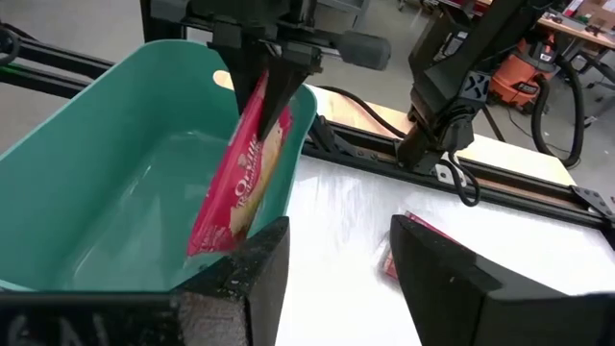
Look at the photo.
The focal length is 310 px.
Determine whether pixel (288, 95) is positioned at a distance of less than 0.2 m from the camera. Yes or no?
No.
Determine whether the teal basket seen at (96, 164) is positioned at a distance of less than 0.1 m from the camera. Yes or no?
No.
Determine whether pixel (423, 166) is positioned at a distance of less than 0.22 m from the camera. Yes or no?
No.
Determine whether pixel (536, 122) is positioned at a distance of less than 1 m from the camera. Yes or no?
No.
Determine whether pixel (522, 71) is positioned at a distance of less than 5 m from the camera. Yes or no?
Yes.
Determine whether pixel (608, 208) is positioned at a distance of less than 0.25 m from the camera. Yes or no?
No.
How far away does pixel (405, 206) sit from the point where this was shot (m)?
0.43 m.
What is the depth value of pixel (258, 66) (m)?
0.24 m.
